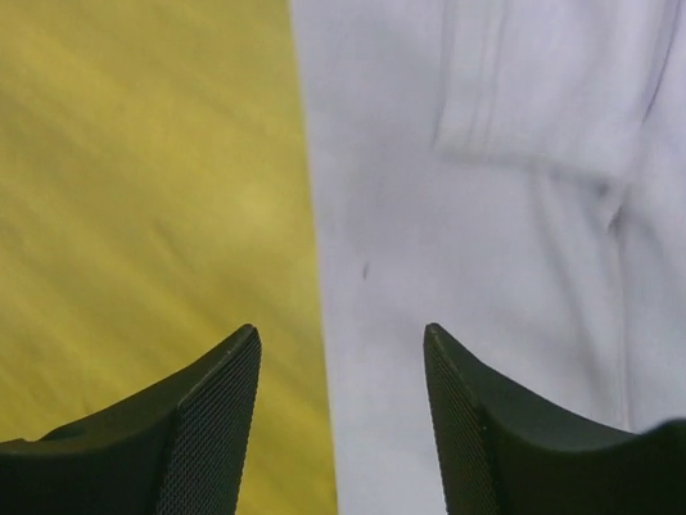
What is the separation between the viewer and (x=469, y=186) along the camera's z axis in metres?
0.214

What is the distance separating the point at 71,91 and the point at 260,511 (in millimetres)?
264

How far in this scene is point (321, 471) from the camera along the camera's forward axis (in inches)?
10.47

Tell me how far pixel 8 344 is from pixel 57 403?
0.178ft

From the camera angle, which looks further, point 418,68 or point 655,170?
point 418,68

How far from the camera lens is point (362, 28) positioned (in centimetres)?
22.1

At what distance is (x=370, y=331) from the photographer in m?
0.242

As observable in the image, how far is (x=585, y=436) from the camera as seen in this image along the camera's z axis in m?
0.067

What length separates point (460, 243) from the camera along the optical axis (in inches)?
8.60

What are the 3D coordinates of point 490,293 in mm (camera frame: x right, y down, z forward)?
(64, 16, 217)

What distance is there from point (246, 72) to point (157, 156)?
6.9cm

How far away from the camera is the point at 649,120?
18.9 cm

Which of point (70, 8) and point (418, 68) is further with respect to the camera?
point (70, 8)

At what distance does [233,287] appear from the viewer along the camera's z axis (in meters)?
0.270

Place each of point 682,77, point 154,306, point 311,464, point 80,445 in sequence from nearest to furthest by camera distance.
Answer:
point 80,445 → point 682,77 → point 311,464 → point 154,306

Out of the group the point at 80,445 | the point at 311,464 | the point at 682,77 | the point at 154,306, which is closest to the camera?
the point at 80,445

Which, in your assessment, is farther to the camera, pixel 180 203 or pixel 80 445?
pixel 180 203

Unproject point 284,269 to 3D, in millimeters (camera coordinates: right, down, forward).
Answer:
(-29, 6, 257)

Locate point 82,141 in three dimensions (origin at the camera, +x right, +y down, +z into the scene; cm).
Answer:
(-15.0, -6.7, 29.6)

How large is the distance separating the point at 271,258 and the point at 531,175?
13.0 centimetres

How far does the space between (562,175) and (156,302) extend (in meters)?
0.224

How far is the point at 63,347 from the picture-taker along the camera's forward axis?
0.326m

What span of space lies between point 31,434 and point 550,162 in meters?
0.372
